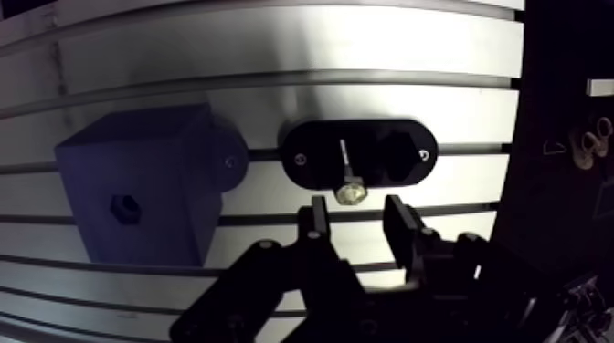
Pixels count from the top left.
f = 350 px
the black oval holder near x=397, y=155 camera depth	19.6 centimetres
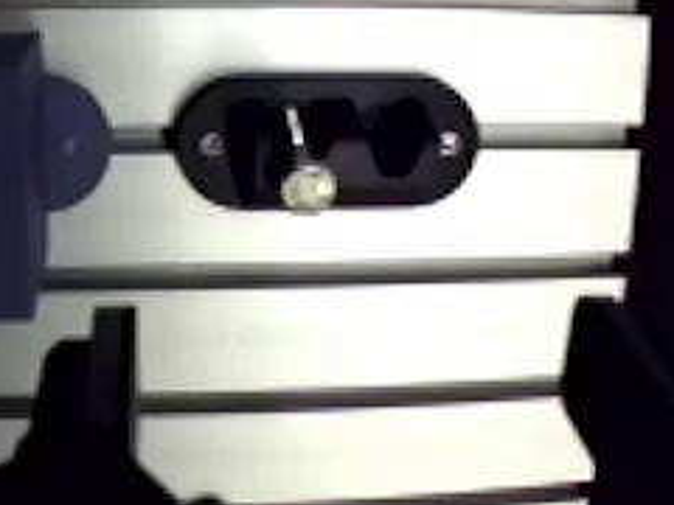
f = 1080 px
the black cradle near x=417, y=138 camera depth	33.9 centimetres
